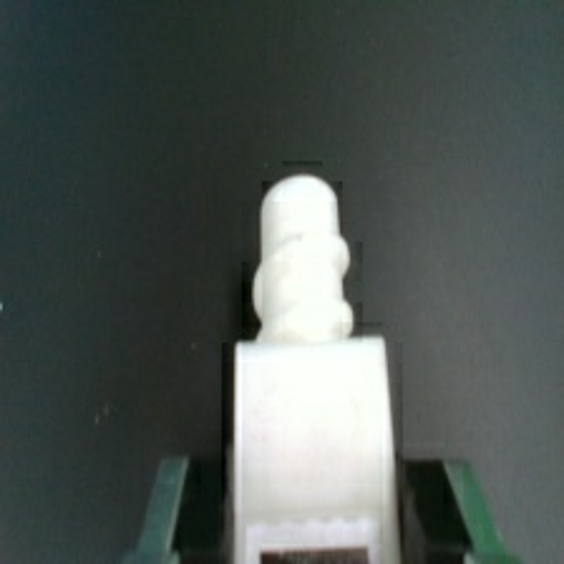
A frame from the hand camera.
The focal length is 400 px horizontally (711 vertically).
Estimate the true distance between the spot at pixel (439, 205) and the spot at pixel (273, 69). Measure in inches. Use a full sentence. Taking depth into account, the spot at pixel (439, 205) and the spot at pixel (273, 69) are 2.4 in apart.
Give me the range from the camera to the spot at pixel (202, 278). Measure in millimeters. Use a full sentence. The distance between the lens and the spot at pixel (202, 278) is 117 mm.
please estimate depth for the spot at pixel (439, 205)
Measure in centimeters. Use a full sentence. From the viewpoint of this photo, the spot at pixel (439, 205) is 12.7 cm away.
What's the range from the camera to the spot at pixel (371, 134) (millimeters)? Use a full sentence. From where the picture was taken, the spot at pixel (371, 134) is about 132 mm away.
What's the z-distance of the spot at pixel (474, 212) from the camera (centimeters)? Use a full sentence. The spot at pixel (474, 212) lies at roughly 12.7 cm from the camera.
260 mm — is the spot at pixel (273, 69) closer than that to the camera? yes
